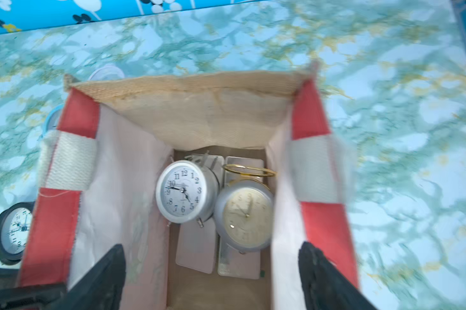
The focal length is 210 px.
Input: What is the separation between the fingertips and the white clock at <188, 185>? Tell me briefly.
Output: 22.1 centimetres, roughly.
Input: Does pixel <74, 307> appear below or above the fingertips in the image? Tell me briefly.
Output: Pixel <74, 307> appears below the fingertips in the image.
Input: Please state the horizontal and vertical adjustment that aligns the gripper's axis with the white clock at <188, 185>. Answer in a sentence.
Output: You'd move 2.4 centimetres left and 11.4 centimetres down.
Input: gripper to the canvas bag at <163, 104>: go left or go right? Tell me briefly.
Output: Left, that's it.
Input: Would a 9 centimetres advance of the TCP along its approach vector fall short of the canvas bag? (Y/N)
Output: Y.
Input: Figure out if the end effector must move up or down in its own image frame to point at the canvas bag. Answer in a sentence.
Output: Go up to aim at the canvas bag.
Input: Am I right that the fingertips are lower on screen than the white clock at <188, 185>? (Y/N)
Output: Y.
